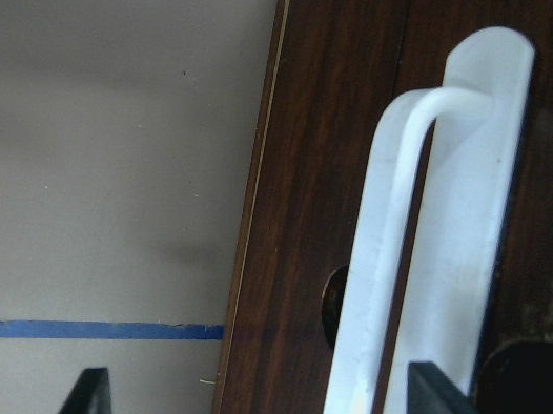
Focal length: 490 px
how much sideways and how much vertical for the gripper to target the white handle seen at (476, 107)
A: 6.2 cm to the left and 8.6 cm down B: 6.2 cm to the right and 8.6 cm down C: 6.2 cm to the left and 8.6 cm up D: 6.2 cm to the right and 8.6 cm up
D
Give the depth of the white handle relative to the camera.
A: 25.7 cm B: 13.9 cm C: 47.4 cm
B
